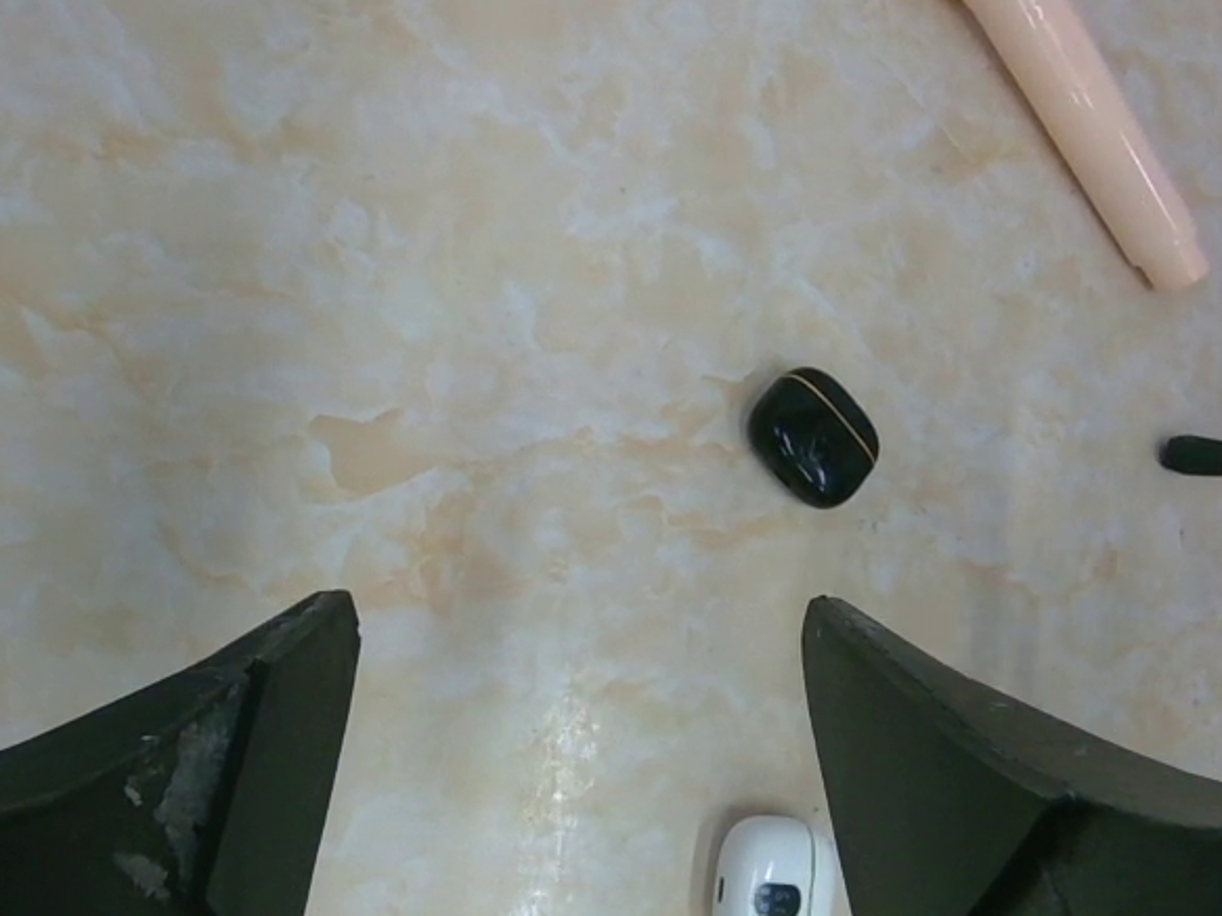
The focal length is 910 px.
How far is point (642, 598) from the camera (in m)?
0.339
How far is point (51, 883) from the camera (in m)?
0.064
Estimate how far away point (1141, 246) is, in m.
0.443
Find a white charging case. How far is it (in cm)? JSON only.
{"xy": [776, 858], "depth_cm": 32.4}
